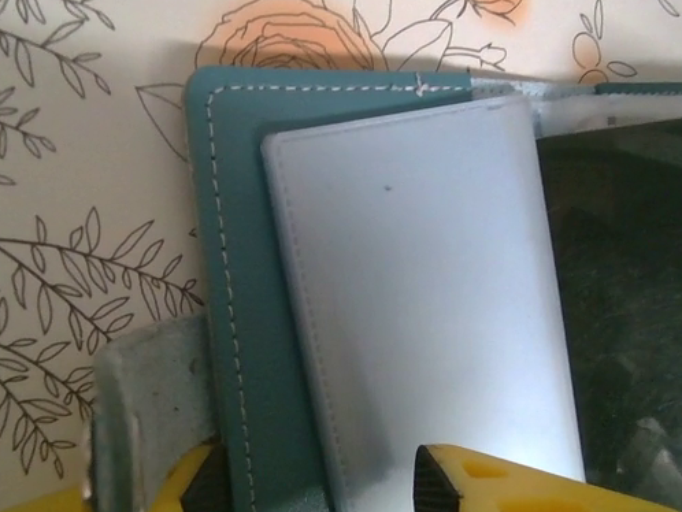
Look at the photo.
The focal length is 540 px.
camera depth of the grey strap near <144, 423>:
0.07 meters.
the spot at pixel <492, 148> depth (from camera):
0.11 meters.
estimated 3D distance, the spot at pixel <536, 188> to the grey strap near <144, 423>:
0.09 meters.
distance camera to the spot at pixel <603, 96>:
0.14 meters.
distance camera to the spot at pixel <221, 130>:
0.09 meters.
